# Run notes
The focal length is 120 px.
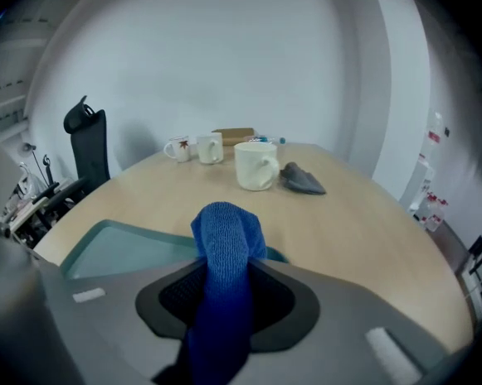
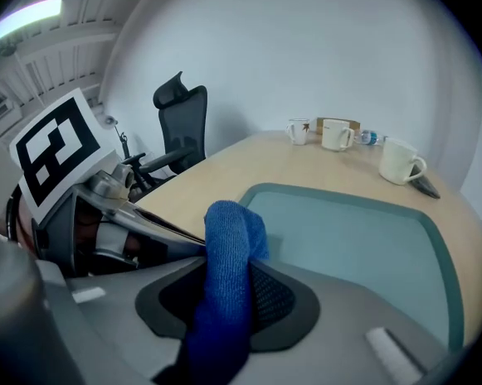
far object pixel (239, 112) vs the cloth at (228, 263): pixel (239, 112)
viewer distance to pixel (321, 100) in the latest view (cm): 56.1
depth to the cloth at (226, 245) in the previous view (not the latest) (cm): 9.3
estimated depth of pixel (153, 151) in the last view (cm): 169.4
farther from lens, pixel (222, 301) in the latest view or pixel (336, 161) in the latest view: pixel (336, 161) in the latest view
